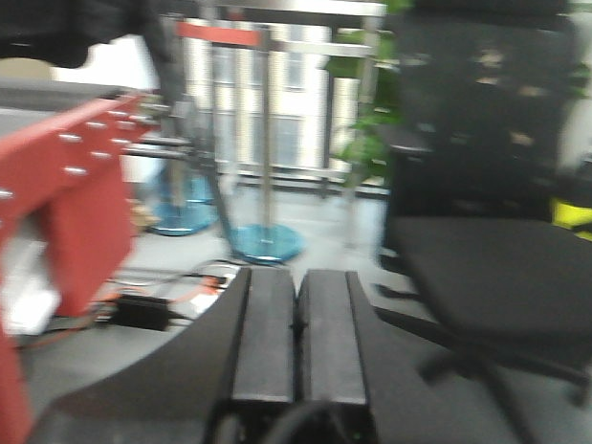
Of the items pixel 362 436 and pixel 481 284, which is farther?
pixel 481 284

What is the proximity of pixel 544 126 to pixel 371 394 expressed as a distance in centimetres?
137.9

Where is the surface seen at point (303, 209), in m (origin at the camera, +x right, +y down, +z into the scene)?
(0.039, -0.066, 2.382)

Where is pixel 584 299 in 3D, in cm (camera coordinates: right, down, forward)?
(58.7, 15.6, 98.6)

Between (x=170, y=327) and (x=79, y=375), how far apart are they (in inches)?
11.39

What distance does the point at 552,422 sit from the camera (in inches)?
48.57

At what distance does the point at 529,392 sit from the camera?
1.327 meters

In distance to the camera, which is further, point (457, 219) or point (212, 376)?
point (457, 219)

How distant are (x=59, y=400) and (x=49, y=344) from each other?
1.542m

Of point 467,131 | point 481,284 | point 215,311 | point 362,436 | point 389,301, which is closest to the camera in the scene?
point 362,436

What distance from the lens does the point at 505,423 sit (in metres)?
1.225

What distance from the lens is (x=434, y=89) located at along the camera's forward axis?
1.215 metres

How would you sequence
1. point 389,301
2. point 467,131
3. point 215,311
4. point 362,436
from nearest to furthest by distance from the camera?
1. point 362,436
2. point 215,311
3. point 467,131
4. point 389,301

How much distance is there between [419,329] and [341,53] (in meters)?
1.102

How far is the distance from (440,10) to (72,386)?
53.89 inches

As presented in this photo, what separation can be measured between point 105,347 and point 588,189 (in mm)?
1437

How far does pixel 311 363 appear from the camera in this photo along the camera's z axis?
0.084 meters

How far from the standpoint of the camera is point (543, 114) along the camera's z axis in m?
1.250

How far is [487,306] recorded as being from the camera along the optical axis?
95.2 cm

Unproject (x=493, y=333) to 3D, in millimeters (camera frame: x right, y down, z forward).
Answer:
(376, 211, 921)

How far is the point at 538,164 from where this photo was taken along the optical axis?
4.251ft

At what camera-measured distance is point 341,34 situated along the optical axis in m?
1.933

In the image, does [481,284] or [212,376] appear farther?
[481,284]
